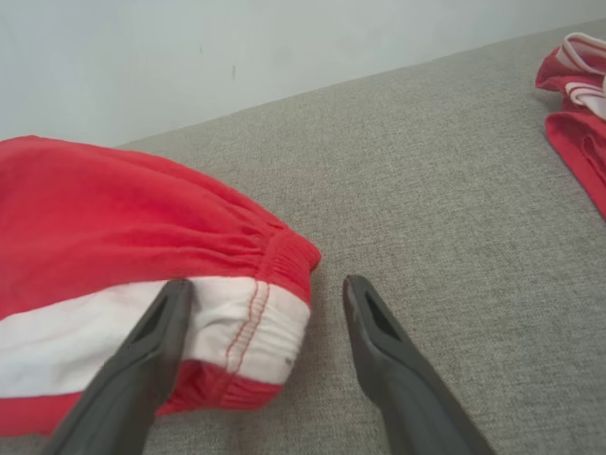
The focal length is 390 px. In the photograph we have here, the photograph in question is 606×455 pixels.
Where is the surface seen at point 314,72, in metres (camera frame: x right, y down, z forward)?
(0.013, -0.202, 0.515)

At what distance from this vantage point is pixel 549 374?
121 mm

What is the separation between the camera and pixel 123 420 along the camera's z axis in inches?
2.51

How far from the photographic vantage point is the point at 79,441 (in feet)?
0.190

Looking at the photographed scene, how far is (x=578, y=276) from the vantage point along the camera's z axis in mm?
142

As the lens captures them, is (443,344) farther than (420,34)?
No

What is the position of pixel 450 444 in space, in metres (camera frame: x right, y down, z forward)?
(0.024, 0.035, 0.062)

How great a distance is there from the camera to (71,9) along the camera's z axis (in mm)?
460

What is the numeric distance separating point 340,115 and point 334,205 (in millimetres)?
110

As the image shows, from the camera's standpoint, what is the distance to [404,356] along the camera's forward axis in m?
0.080

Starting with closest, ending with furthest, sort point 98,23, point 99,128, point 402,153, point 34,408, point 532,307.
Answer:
point 34,408, point 532,307, point 402,153, point 98,23, point 99,128

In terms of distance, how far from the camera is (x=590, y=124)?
0.178m

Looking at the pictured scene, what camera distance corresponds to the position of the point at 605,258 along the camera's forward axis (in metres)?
0.145

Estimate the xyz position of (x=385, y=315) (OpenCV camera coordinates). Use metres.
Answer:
(0.019, 0.021, 0.092)

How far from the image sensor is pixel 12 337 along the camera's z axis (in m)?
0.130

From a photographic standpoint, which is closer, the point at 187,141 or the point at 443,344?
the point at 443,344

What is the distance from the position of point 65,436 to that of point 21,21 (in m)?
0.592

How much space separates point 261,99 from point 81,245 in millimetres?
444

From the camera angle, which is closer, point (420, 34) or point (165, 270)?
point (165, 270)

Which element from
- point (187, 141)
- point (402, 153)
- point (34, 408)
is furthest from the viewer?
point (187, 141)

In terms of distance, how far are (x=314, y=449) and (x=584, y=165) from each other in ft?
0.549

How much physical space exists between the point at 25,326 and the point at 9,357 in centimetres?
1.2

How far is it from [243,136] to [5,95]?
1.454 ft
